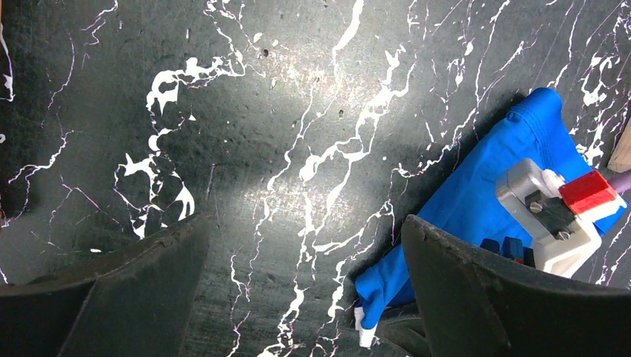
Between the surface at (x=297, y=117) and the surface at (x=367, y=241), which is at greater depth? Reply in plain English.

It would be the surface at (x=367, y=241).

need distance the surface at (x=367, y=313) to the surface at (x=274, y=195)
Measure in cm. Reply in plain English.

Around 12.1 centimetres, point to point.

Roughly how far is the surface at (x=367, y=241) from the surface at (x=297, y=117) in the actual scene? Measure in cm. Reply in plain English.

The distance is about 11.4 centimetres.

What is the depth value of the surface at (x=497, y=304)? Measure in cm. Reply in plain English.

Maybe 7.4 centimetres.

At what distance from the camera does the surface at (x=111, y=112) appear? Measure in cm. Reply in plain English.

The depth is 19.1 centimetres.

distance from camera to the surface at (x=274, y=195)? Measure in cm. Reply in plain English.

Somewhere near 23.0 centimetres.

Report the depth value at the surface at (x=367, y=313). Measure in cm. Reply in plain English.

Estimated at 25.4 centimetres.

